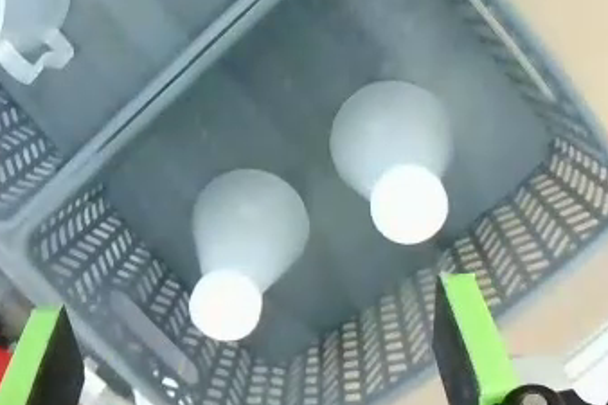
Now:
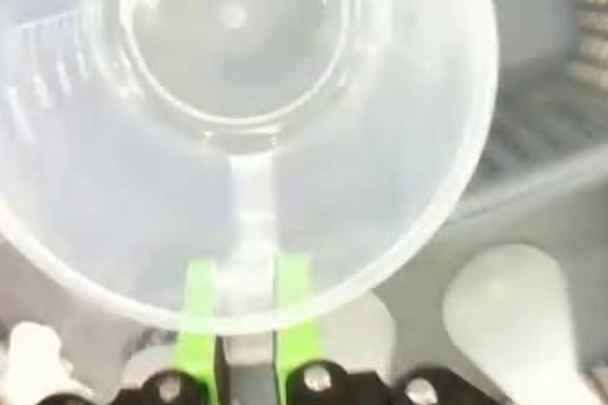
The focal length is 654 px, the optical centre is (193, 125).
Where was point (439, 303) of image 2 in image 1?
[335, 164]
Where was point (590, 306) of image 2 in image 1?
[489, 120]
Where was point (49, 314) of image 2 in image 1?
hidden
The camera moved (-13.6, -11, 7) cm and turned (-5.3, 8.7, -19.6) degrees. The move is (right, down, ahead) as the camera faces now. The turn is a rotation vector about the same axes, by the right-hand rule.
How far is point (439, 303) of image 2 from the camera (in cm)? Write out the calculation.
Same point in image 1: (335, 164)
Lens distortion: too large to triangulate
Estimated depth ≈ 39.4 cm
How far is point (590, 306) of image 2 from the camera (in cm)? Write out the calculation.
Same point in image 1: (489, 120)
Lens distortion: too large to triangulate
Estimated depth ≈ 38.0 cm
